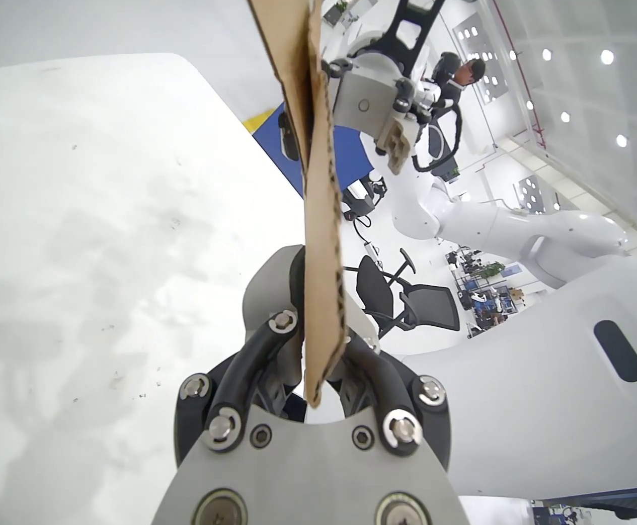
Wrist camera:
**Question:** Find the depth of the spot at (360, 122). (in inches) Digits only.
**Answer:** 7.8

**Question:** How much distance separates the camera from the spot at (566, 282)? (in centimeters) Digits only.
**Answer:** 38.8

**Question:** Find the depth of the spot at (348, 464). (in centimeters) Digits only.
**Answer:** 5.2

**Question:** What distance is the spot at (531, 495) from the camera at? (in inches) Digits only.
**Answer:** 9.8

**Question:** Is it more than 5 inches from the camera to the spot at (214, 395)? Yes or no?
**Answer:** no

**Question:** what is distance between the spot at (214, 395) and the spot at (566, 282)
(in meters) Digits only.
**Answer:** 0.549

